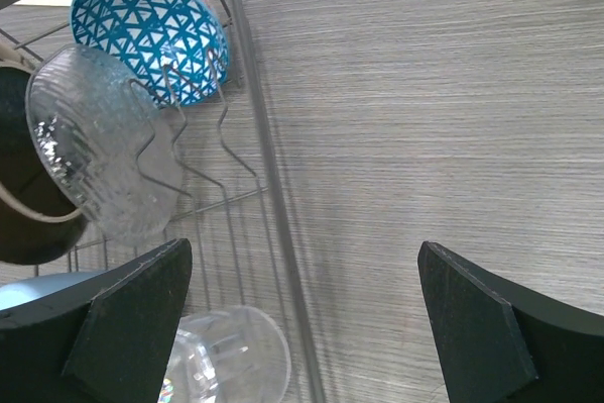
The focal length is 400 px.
Q: Is the light blue cup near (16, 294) inside a full-height crop that spans from the image's left edge to the gripper?
a) no b) yes
A: b) yes
Q: To place a caption next to the light blue cup inside the gap between the light blue cup and the gripper, should it sit to the left or right of the light blue cup?
a) left b) right
A: b) right
